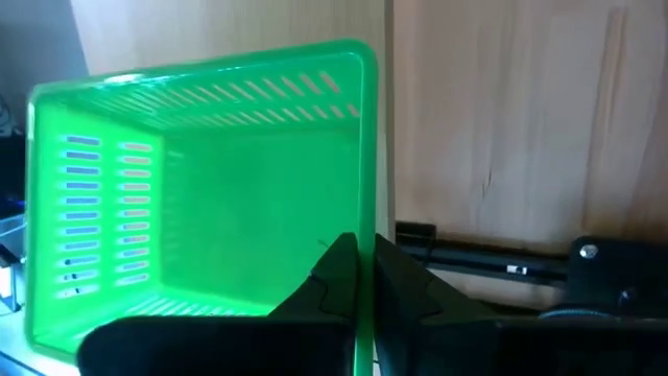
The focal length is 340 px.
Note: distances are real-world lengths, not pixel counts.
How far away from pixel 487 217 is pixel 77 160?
278 millimetres

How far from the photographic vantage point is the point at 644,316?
0.671 feet

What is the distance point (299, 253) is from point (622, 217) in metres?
0.237

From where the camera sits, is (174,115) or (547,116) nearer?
(174,115)

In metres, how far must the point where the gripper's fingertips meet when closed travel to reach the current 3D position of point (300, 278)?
0.059

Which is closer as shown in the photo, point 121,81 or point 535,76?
point 121,81

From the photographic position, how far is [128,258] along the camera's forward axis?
0.178m

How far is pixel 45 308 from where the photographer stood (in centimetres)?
14.9

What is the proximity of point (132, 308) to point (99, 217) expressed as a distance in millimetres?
50

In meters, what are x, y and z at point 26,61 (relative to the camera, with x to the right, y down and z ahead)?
(-1.657, -0.695, 1.791)

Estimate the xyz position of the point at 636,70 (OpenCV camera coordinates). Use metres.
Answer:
(0.193, -0.078, 0.216)

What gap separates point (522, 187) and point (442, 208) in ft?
0.211

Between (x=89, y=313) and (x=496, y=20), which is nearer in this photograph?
(x=89, y=313)

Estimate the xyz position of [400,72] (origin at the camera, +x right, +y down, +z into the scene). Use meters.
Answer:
(0.053, -0.098, 0.279)

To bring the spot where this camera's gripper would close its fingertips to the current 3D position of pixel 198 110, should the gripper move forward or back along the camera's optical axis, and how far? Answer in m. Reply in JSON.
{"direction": "forward", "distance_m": 0.041}

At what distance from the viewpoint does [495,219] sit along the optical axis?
276 mm

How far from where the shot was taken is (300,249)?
15.7 cm

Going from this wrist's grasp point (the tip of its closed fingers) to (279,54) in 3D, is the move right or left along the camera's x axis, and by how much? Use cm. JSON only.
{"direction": "left", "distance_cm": 2.7}

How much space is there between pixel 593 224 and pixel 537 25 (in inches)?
5.86

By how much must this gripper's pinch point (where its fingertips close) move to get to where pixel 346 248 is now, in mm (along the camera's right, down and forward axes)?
(-8, -4, -18)

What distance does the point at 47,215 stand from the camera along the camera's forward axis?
0.150 meters

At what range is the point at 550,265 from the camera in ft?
0.812

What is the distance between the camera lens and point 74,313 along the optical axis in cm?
15.8

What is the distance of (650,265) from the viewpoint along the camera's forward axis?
0.715ft

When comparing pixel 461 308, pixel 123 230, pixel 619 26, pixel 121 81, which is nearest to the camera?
pixel 461 308

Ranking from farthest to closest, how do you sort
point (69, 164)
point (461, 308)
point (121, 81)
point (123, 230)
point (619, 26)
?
point (619, 26) → point (123, 230) → point (69, 164) → point (121, 81) → point (461, 308)

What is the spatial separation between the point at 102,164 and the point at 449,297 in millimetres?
177
